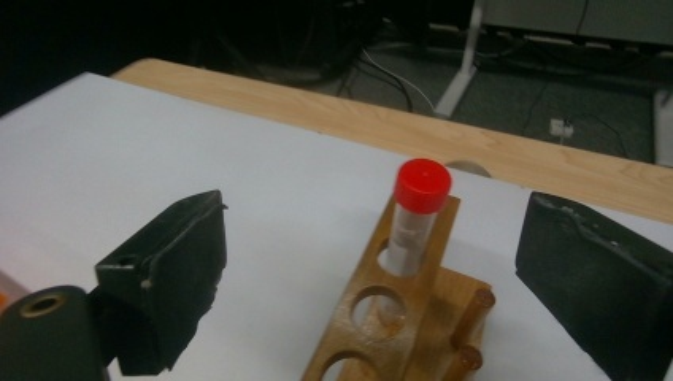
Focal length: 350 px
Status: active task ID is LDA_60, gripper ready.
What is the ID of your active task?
My active task ID is LDA_60.
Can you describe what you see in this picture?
A tube with a red cap stands in a wooden rack on a white surface, with dark gripper fingers on either side and cables on the floor in the background.
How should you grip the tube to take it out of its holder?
Gently, lifting it straight out along its length.
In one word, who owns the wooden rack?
Unknown
I need to know which is nearer the camera, pixel (257, 270) or the red-capped tube located at (418, 215).
the red-capped tube located at (418, 215)
